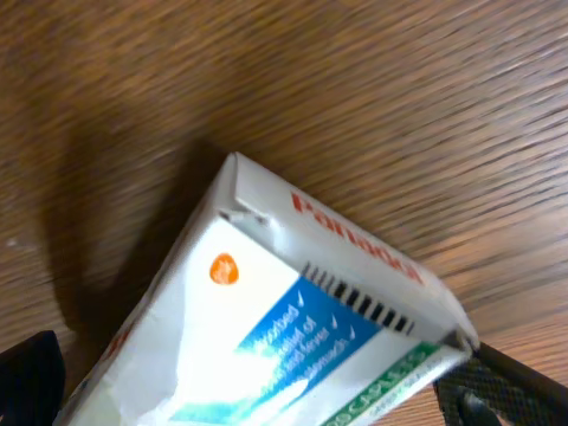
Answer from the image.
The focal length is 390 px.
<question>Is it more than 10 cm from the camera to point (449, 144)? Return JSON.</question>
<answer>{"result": false}</answer>
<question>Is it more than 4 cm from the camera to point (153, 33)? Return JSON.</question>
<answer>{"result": true}</answer>
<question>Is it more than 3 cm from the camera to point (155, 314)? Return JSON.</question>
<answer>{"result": true}</answer>
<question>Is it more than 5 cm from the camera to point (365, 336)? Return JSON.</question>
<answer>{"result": true}</answer>
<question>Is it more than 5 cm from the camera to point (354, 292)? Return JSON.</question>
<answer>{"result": true}</answer>
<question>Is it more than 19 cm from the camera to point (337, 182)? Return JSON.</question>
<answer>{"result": false}</answer>
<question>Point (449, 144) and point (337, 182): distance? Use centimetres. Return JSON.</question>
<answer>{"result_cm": 2.2}</answer>
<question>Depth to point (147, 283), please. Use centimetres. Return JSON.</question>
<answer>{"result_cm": 9.2}</answer>
